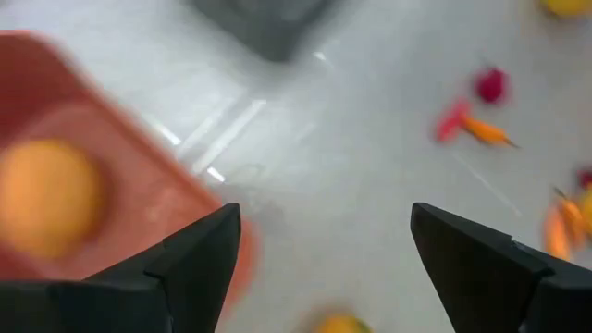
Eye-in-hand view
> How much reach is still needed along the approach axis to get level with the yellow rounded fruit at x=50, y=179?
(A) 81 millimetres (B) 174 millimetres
A
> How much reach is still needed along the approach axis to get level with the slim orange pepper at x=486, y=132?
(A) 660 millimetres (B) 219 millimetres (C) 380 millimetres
B
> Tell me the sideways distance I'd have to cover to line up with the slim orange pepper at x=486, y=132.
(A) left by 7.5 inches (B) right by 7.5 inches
B
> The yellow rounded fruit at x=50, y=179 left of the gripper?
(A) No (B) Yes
B
